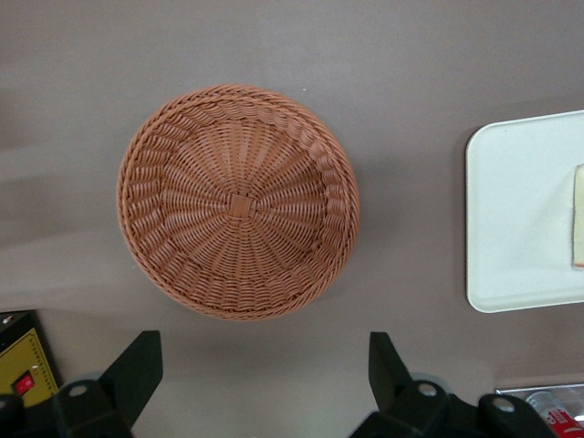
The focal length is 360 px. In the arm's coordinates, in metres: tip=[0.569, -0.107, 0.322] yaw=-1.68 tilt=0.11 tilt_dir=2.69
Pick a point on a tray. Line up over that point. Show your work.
Tray: pixel (520, 219)
Going straight down, the gripper lands at: (292, 199)
Error right in the picture ~ 0.304 m
Error up in the picture ~ -0.028 m
Picture right, in the arm's axes = (cos(yaw), sin(yaw)) = (cos(-1.68), sin(-1.68)) = (-0.109, -0.994)
Picture up, in the arm's axes = (-sin(yaw), cos(yaw)) = (0.994, -0.109)
Move = error right * picture right + error up * picture up = 0.304 * (-0.109, -0.994) + (-0.028) * (0.994, -0.109) = (-0.061, -0.299) m
New position = tip + move = (0.569, -0.107) + (-0.061, -0.299) = (0.508, -0.406) m
Length of the move = sqrt((-0.061)**2 + (-0.299)**2) = 0.305 m
Lined up before moving (within 0.02 m)? 0.305 >= 0.02, so no
